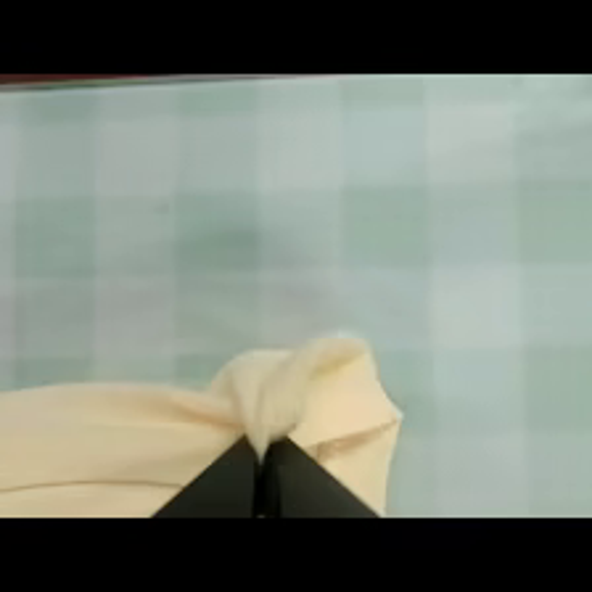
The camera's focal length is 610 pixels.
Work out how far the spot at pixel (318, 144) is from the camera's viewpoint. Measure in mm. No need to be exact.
The spot at pixel (318, 144) sits 298 mm from the camera.

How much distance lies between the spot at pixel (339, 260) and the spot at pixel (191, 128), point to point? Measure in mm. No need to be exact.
A straight line from the spot at pixel (339, 260) to the spot at pixel (191, 128) would be 99 mm long.

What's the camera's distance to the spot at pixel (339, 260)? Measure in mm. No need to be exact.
The camera is separated from the spot at pixel (339, 260) by 292 mm.

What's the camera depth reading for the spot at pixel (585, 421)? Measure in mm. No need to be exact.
Looking through the camera, the spot at pixel (585, 421) is about 277 mm away.

